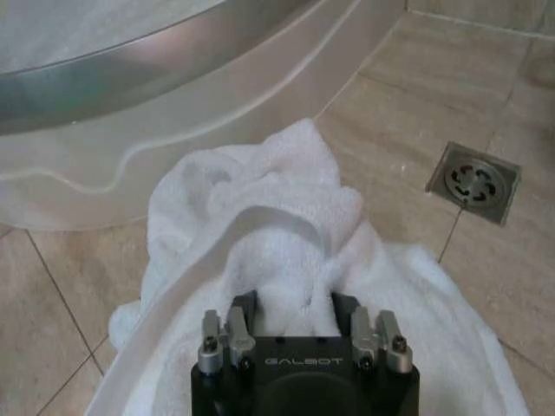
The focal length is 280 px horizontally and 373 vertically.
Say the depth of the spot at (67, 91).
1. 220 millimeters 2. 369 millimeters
2
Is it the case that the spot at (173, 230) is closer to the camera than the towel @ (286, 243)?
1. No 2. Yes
1
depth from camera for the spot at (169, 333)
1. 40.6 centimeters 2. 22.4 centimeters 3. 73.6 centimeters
2
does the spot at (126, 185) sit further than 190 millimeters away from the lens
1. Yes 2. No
1
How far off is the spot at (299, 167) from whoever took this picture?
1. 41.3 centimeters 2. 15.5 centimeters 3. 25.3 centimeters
3
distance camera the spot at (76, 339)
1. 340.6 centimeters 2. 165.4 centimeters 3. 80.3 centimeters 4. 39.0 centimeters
4
